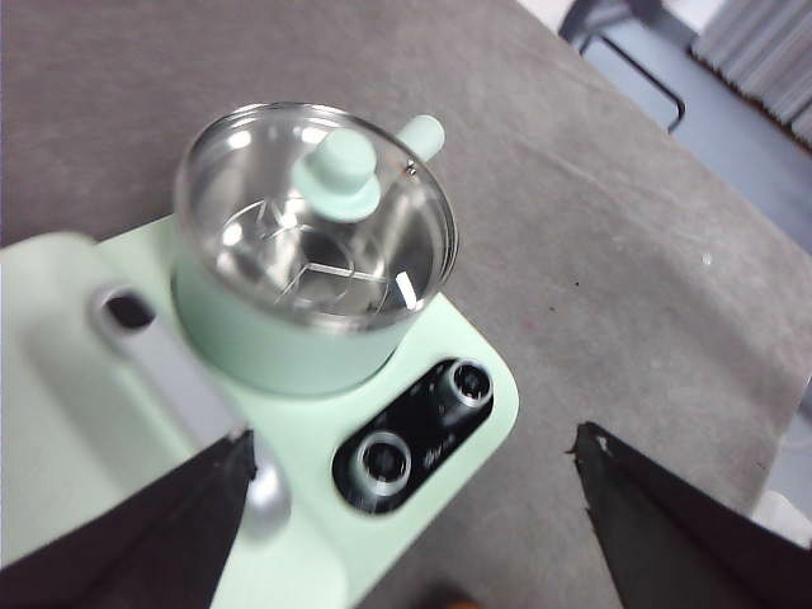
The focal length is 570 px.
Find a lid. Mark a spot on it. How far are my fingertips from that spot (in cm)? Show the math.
Where the fingertips would meet: pixel (420, 443), depth ≈ 12.3 cm
Lid: pixel (308, 208), depth ≈ 30.3 cm
Forward = object depth − fingertip depth = 30.3 − 12.3 = 18.0 cm
Right of the fingertips ≈ -5.7 cm
Down from the fingertips ≈ -8.0 cm
Straight-line distance = √(forward² + right² + down²) = √(18.0² + (-5.7)² + (-8.0)²) = 20.5 cm
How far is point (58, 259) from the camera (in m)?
0.313
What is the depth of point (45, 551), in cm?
7.8
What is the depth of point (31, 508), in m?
0.248
